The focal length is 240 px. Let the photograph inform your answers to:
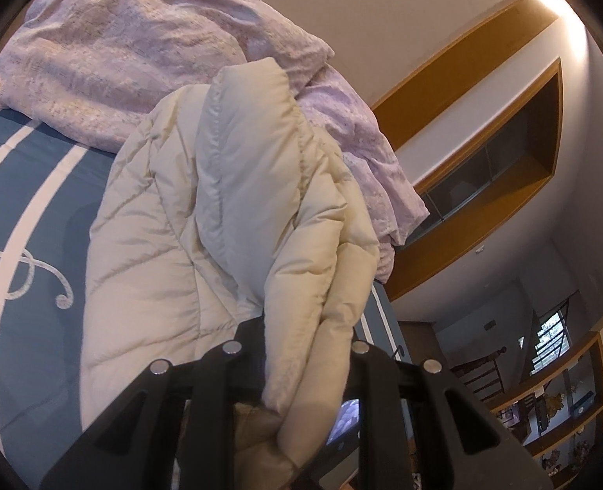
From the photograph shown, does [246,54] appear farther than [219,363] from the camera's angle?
Yes

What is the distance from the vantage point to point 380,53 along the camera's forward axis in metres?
0.396

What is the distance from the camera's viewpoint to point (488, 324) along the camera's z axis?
3.378 m

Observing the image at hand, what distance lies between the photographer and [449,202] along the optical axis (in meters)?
1.437

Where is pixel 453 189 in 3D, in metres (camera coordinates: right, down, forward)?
(1.000, -0.358, 1.333)

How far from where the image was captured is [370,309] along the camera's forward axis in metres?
0.617

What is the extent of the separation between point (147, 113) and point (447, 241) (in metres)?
1.799

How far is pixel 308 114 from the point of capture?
0.403 metres

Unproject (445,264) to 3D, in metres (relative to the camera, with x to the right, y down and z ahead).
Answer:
(1.020, 0.139, 1.496)

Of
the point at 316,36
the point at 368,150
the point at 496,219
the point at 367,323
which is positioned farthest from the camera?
the point at 496,219

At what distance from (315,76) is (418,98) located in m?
0.299

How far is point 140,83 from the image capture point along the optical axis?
0.781 feet

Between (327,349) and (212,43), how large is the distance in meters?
0.403

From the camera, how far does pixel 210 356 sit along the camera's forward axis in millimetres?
73

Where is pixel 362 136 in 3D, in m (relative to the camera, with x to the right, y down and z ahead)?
(0.124, -0.219, 0.445)

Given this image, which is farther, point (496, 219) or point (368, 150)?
point (496, 219)

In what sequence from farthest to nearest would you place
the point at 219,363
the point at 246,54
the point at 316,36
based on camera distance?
the point at 316,36 > the point at 246,54 > the point at 219,363

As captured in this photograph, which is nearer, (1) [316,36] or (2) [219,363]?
(2) [219,363]

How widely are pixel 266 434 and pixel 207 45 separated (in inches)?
16.68

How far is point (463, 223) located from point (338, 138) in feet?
4.860

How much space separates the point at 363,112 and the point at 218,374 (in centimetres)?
49.2

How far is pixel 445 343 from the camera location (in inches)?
155.23

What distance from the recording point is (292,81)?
1.208ft
